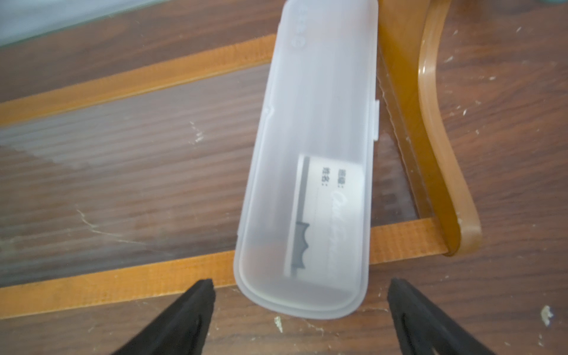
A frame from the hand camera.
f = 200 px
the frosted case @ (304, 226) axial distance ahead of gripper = 3 centimeters.
